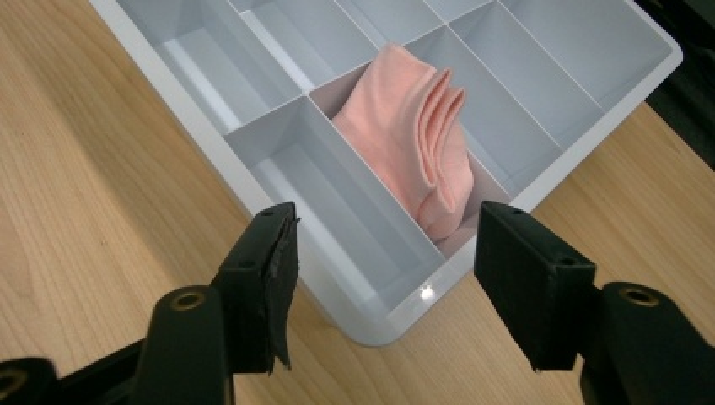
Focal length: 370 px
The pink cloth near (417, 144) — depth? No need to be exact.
about 183mm
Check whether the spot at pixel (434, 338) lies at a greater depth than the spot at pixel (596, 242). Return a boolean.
false
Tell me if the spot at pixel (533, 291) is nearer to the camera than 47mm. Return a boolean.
false
